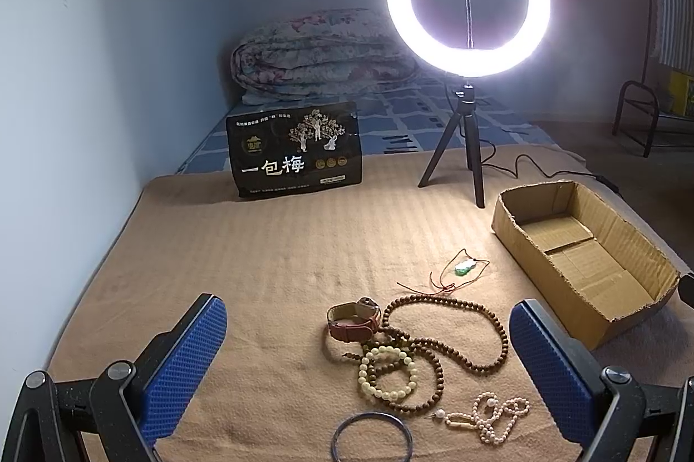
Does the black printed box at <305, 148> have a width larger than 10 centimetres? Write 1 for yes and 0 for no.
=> 1
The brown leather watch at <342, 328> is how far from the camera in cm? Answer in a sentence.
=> The brown leather watch at <342, 328> sits 33.0 centimetres from the camera.
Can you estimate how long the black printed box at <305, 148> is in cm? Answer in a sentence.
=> The longest visible dimension of the black printed box at <305, 148> is 23.3 centimetres.
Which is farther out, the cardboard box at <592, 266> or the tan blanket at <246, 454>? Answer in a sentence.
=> Given the cardboard box at <592, 266> and the tan blanket at <246, 454>, the farther one from the lens is the cardboard box.
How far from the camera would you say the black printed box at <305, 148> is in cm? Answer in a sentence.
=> The camera depth at the black printed box at <305, 148> is 59.5 centimetres.
